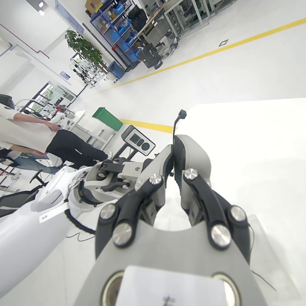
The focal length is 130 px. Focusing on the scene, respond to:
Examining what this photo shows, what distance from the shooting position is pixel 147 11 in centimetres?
294.1

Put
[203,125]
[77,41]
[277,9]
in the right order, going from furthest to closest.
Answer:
[77,41]
[277,9]
[203,125]

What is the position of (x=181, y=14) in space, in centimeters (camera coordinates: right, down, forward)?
(74.0, -356.5, 296.5)

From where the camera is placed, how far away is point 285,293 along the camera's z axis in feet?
0.54

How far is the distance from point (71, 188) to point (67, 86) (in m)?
6.98

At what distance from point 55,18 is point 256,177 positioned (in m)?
7.36

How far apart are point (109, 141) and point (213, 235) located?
278.2 centimetres

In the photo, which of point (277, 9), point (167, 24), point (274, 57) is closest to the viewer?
point (274, 57)

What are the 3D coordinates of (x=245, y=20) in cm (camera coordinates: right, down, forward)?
(146.4, -211.3, 169.2)

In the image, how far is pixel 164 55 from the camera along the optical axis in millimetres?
3173

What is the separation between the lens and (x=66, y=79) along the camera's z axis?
5.60 metres

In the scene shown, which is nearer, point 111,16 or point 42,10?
point 111,16

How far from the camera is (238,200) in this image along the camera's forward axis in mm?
250

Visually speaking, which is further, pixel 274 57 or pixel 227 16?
pixel 227 16

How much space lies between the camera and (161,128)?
68.85 inches

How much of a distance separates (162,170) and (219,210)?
0.143ft

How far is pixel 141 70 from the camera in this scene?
3805 millimetres

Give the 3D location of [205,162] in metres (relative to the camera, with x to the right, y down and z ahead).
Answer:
(0.039, 0.007, 0.090)

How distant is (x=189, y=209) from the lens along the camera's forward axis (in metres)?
0.09

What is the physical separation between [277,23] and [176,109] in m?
1.63

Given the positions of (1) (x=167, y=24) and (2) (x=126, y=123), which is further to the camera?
(1) (x=167, y=24)

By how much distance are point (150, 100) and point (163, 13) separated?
7.757 ft

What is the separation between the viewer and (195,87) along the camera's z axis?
170.0cm
